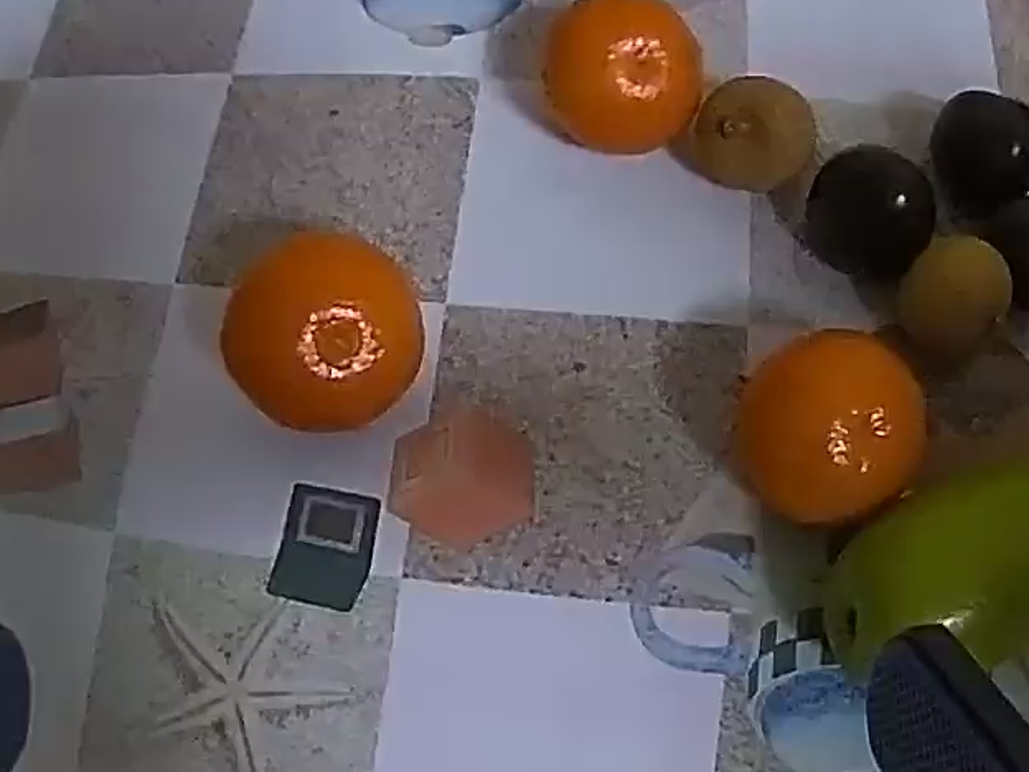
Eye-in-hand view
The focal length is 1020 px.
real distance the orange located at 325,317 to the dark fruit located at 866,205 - 4.5 inches
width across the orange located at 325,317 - 1.6 inches
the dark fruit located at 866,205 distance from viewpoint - 7.8 inches
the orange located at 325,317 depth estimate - 7.7 inches
